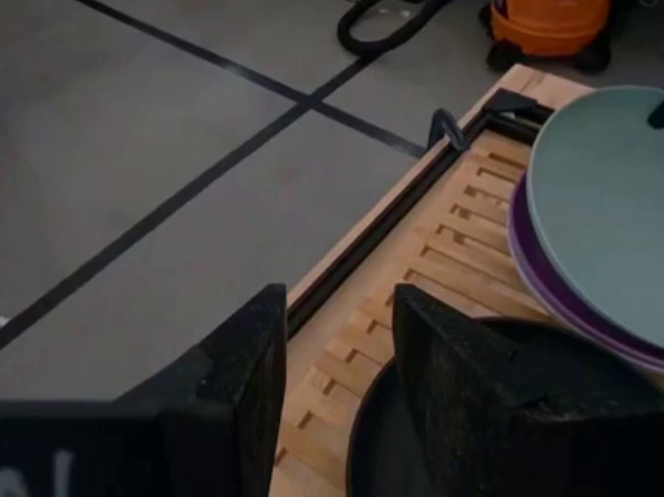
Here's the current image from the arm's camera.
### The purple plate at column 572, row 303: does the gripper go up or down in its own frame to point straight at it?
Move the gripper down.

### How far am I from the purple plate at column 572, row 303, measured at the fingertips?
It's 27 cm.

